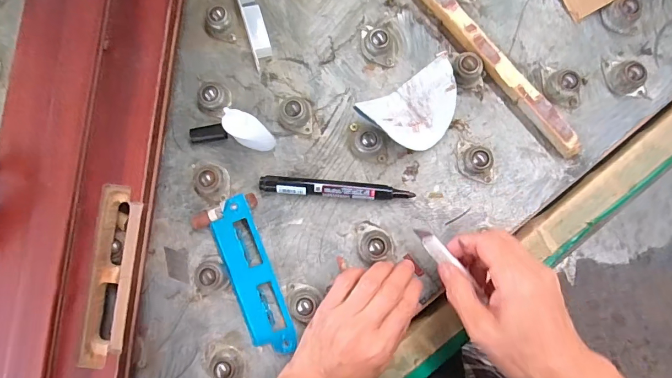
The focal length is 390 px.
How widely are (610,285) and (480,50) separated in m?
1.167

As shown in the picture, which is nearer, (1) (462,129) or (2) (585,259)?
(1) (462,129)

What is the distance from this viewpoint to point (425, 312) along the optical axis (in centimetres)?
36.0

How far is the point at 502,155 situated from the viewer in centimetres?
35.7

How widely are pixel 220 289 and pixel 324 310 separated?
0.328ft

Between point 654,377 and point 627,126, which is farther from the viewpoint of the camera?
point 654,377

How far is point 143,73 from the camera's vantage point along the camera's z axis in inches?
13.02

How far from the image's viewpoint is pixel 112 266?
0.330 m

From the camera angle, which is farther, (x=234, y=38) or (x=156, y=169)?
(x=234, y=38)

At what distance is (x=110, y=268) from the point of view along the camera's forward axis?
327 millimetres

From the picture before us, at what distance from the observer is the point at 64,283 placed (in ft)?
1.003

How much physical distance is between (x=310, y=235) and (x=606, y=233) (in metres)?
1.241

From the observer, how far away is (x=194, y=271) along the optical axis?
0.343m

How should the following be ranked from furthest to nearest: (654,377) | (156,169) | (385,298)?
(654,377)
(156,169)
(385,298)

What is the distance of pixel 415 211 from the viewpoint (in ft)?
1.150

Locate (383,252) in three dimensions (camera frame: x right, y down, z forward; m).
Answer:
(0.041, 0.055, 0.334)

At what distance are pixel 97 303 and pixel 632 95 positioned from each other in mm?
510

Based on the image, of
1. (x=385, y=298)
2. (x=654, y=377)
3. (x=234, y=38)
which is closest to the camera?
(x=385, y=298)

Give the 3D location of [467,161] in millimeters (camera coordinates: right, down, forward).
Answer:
(117, -25, 343)

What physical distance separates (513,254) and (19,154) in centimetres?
40.0

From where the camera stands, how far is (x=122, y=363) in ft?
1.008

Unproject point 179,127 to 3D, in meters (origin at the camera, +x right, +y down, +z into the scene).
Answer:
(-0.148, -0.058, 0.366)

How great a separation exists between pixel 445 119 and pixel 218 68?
0.721 ft
